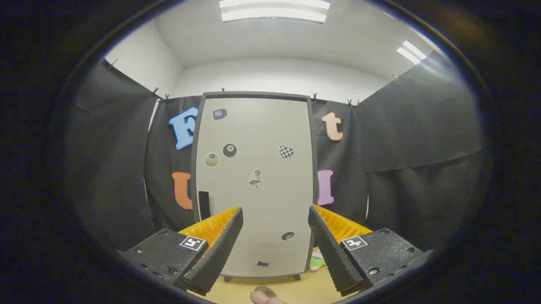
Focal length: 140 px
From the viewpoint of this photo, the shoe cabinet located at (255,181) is 39.5 cm away.
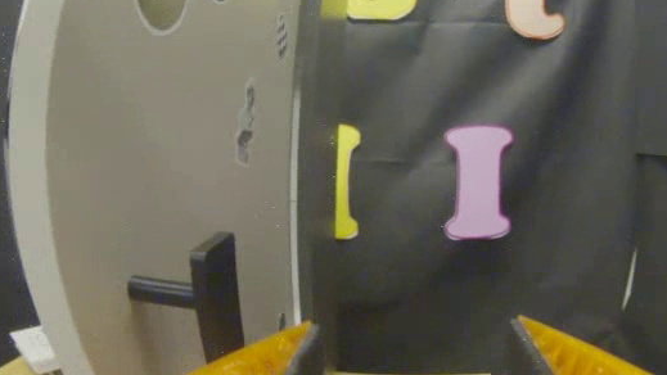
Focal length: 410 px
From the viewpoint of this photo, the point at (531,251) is 96.9 cm away.
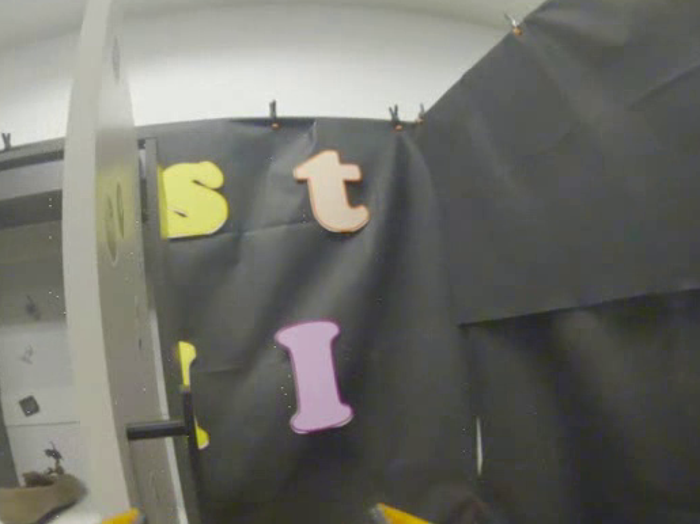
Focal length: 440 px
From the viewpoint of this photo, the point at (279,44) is 143.9 cm away.
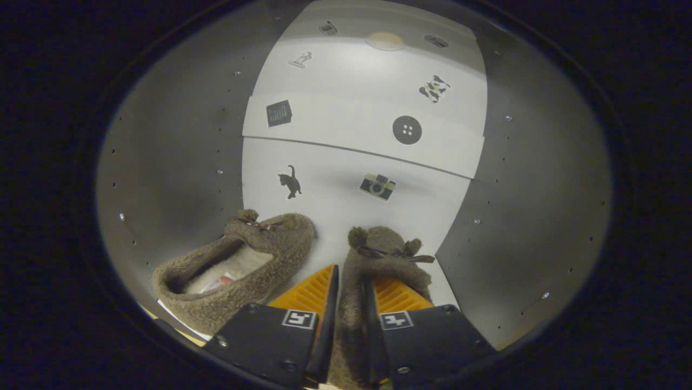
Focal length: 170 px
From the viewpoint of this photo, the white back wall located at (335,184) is 22.7 cm away.
